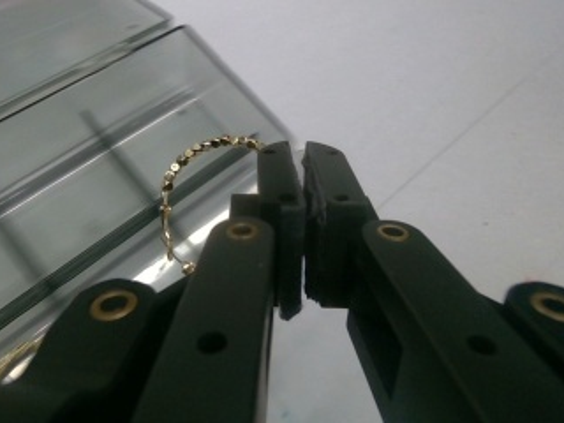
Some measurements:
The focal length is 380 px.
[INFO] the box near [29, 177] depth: 0.186 meters
